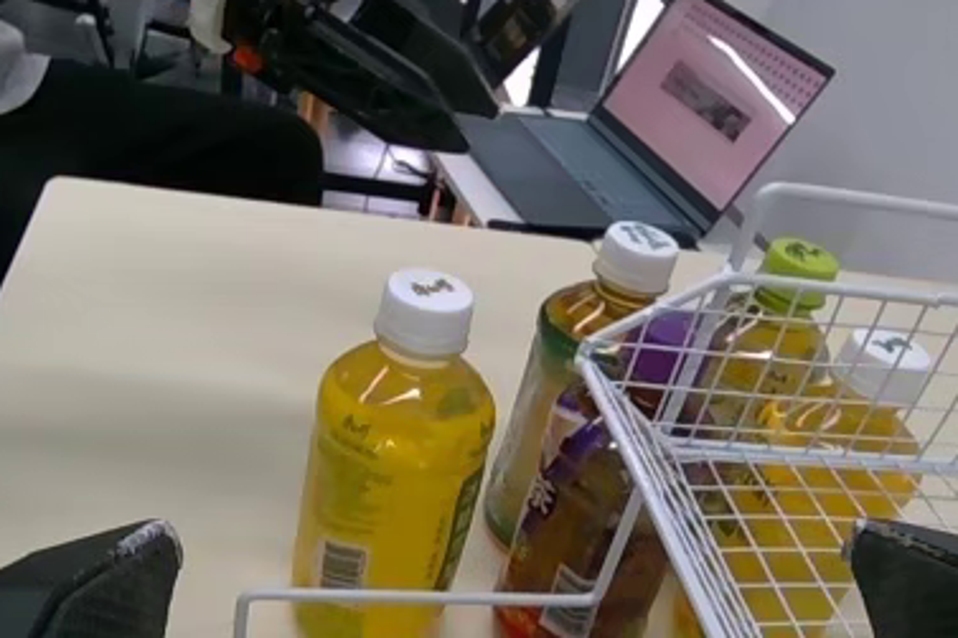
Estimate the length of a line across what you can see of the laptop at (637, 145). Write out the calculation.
Real span ≈ 35.4 cm
Edge pixels: (521, 218), (797, 47)
Span in pixels = sqrt((797 - 521)^2 + (218 - 47)^2) = 325 px
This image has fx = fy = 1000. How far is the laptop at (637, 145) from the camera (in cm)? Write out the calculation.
Depth = focal length * real span / span in pixels = 1000 * 35.4 / 325 = 108.9 cm
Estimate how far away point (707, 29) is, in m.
1.153
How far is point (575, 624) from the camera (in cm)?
36.9
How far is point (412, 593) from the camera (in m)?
0.310
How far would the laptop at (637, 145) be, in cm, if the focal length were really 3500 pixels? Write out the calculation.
Depth = focal length * real span / span in pixels = 3500 * 35.4 / 325 = 381.2 cm
